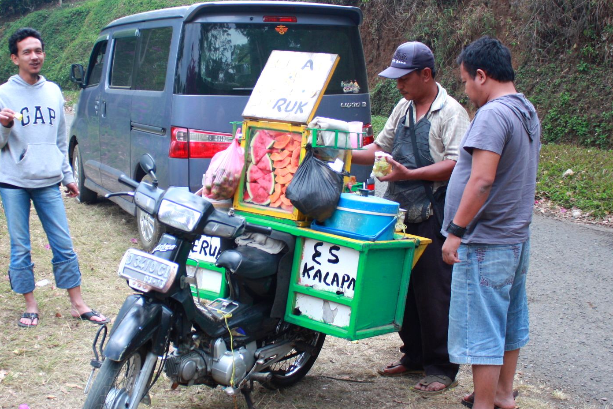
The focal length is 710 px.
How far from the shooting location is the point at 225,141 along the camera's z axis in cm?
559

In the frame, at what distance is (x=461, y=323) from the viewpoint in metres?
3.46

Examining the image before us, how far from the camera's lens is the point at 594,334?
501 centimetres

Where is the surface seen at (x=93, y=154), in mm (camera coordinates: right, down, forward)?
(-2389, -556, 7729)

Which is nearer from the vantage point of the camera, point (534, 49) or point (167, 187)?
point (167, 187)

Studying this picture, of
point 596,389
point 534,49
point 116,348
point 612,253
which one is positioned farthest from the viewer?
point 534,49

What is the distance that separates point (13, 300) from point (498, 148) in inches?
143

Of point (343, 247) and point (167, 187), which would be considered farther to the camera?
point (167, 187)

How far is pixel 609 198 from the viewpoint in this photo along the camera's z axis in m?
8.75

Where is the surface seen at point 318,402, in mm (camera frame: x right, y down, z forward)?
(58, 1064, 3905)

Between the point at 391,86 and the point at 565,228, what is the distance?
827cm

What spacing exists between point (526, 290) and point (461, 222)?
255 centimetres

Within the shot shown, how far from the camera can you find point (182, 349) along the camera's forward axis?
130 inches

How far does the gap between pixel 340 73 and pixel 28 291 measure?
3017 millimetres

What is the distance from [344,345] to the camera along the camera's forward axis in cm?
478

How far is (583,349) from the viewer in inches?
187

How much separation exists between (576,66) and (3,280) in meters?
9.68

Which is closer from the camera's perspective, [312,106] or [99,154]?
[312,106]

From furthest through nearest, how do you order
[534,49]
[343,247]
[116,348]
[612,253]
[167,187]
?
[534,49]
[612,253]
[167,187]
[343,247]
[116,348]

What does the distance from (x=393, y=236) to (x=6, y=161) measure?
256cm

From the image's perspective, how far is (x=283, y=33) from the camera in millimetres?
5641

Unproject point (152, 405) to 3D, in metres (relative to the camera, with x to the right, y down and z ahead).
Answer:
(-0.81, 1.06, 3.72)

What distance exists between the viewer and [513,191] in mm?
3360
